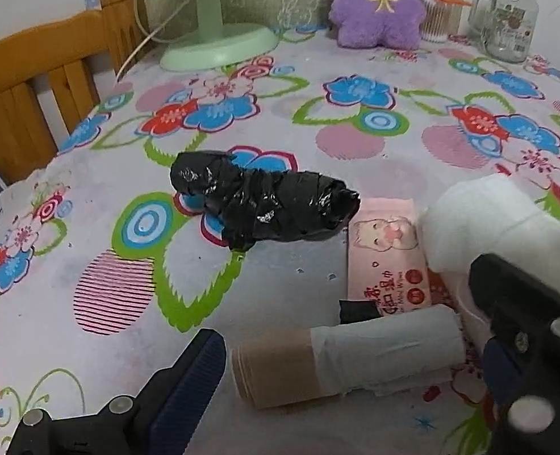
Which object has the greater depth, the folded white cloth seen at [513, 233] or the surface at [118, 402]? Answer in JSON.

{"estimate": "folded white cloth seen at [513, 233]"}

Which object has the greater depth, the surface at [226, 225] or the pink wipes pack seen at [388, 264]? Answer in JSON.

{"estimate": "surface at [226, 225]"}

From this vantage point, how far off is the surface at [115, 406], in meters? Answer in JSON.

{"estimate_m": 0.074}

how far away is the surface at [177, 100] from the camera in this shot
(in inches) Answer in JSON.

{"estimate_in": 13.8}

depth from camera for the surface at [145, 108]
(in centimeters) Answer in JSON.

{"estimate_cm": 34.7}

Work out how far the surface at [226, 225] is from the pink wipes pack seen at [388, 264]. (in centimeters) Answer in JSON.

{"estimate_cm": 9.0}

